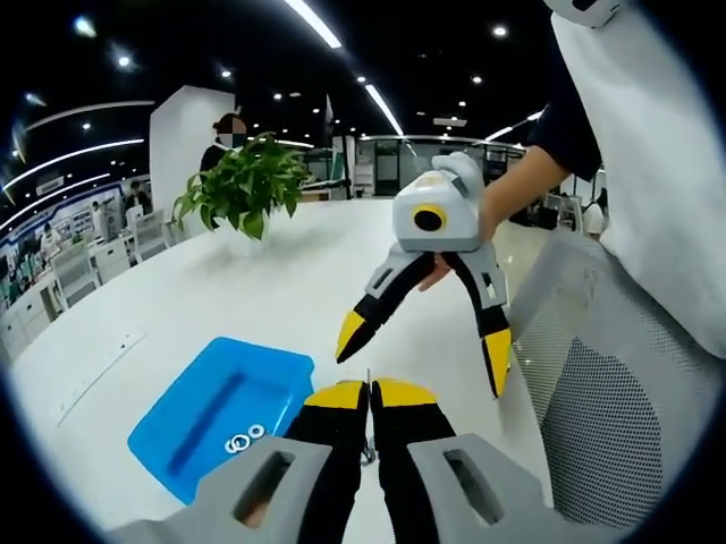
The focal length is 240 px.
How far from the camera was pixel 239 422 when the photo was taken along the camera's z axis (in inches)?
6.79

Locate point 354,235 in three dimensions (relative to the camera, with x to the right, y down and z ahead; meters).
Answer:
(-0.043, -0.125, 0.777)

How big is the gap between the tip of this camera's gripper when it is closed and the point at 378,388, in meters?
0.016

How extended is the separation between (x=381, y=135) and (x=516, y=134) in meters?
3.364

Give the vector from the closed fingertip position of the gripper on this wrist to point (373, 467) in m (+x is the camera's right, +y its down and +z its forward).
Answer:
(0.001, 0.095, 0.028)

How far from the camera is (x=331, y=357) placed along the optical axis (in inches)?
10.65

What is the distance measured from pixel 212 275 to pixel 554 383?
0.694 meters

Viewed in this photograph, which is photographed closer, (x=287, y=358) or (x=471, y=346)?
(x=287, y=358)

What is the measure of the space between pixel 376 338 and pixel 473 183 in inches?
8.54

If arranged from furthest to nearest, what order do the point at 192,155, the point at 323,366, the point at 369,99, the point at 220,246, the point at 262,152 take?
1. the point at 369,99
2. the point at 192,155
3. the point at 220,246
4. the point at 262,152
5. the point at 323,366

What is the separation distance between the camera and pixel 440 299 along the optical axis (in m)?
0.384

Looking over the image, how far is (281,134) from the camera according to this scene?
429.1cm

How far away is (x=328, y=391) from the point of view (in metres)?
0.093

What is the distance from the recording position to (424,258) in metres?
0.230

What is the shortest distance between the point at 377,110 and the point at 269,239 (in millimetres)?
4798

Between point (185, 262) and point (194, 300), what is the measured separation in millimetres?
345

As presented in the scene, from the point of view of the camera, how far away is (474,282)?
188 millimetres

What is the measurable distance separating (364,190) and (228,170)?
5.155 metres

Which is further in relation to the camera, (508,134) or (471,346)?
(508,134)

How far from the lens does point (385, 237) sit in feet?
2.431

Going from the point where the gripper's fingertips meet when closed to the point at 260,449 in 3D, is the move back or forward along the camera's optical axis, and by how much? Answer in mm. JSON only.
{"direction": "back", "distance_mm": 68}

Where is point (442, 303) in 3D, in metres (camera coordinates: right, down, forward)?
(0.122, 0.048, 0.373)

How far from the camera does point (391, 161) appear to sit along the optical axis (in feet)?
16.679

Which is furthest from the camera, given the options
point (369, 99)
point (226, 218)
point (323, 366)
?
point (369, 99)

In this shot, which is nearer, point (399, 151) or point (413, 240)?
point (413, 240)

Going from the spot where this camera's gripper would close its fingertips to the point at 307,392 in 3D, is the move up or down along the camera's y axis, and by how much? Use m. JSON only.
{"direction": "down", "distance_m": 0.049}

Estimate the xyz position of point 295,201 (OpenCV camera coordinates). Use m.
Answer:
(-0.203, -0.204, 0.633)
